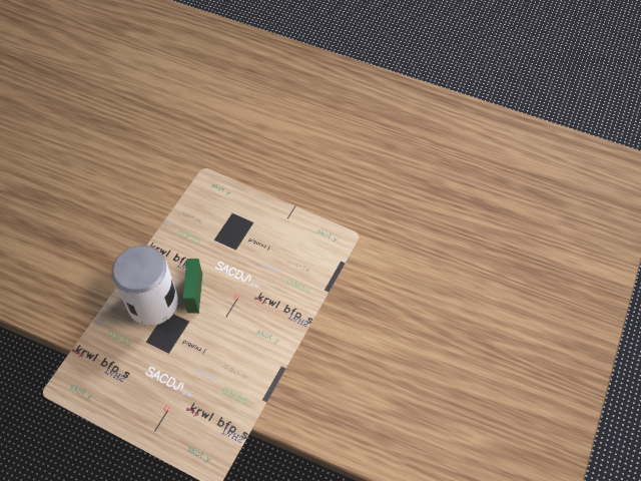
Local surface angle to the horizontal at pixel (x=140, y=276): 0 degrees
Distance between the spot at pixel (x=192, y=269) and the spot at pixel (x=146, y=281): 9.4 cm
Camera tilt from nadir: 31 degrees
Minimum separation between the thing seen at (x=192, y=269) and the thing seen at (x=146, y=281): 1.4 cm
